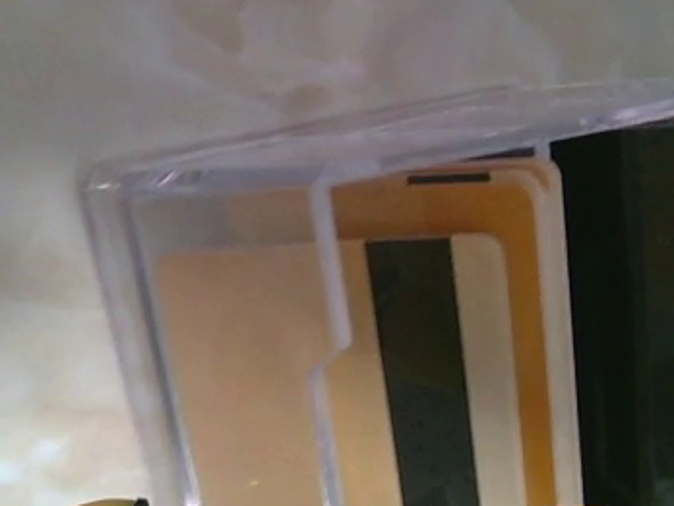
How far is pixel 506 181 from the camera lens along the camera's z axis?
0.103 meters

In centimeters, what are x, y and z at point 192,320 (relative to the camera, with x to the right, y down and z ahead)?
(-2.4, 1.1, 12.8)

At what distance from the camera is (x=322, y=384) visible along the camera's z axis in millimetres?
118

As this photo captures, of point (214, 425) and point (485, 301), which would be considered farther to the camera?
point (214, 425)

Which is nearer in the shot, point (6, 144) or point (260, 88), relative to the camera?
point (6, 144)

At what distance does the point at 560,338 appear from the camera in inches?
4.20

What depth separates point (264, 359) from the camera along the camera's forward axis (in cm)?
12.0

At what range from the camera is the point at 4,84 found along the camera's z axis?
0.381 ft

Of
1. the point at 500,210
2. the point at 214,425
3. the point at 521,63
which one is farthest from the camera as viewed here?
the point at 521,63

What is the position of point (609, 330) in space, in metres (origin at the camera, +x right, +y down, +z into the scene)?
(0.044, 0.012, 0.121)

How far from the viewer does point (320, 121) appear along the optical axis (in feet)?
0.477

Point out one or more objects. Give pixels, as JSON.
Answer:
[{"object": "clear plastic case", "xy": [237, 375]}]

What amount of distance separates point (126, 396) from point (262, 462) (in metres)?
0.027

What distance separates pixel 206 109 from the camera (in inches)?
5.26

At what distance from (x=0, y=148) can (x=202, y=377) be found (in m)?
0.049

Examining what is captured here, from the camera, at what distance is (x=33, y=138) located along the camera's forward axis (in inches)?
4.70
